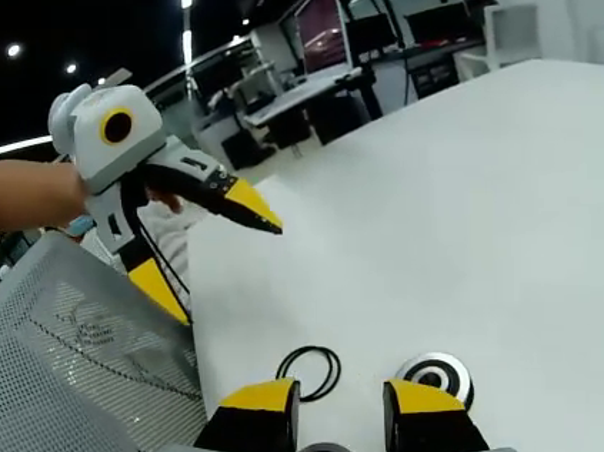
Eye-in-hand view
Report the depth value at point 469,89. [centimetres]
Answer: Approximately 57.4 centimetres.
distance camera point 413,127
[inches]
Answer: Approximately 19.2 inches.
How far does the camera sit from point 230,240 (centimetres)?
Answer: Approximately 41.3 centimetres.
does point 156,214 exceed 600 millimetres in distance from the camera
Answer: Yep.
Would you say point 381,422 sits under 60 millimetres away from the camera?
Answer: Nope.
